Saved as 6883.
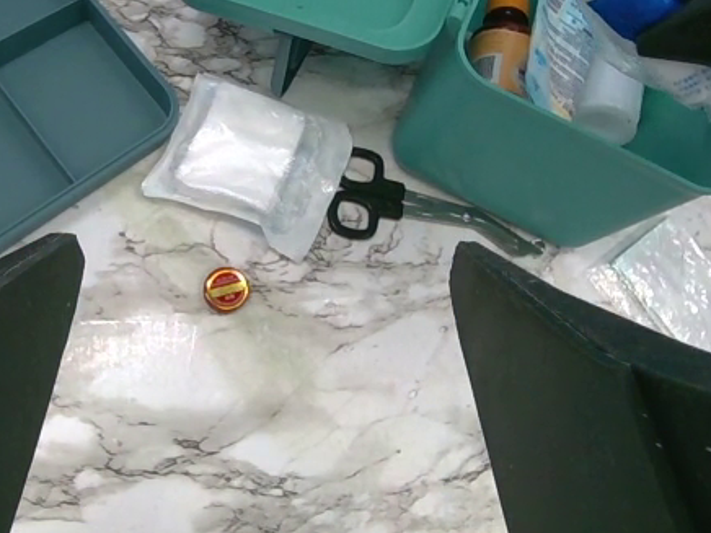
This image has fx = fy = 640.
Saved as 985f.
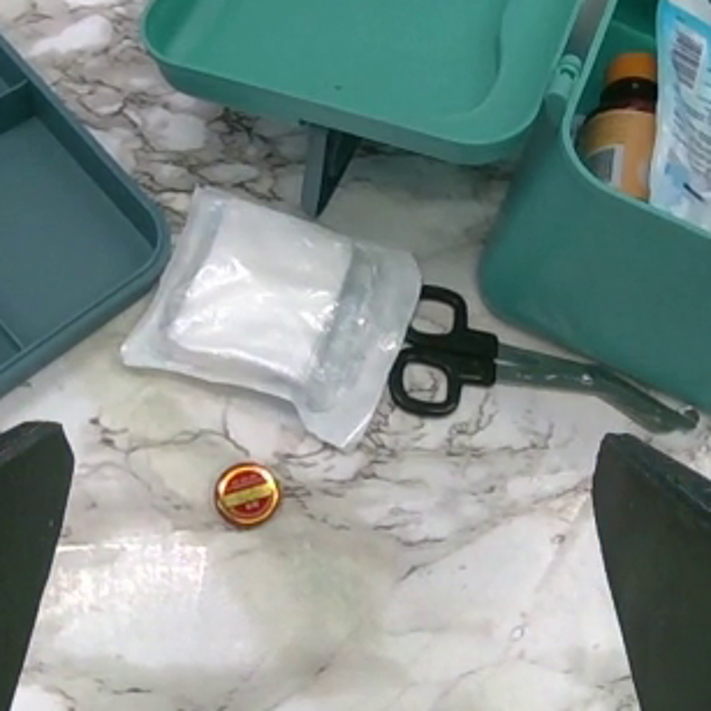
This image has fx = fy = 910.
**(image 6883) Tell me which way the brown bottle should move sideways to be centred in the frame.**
left

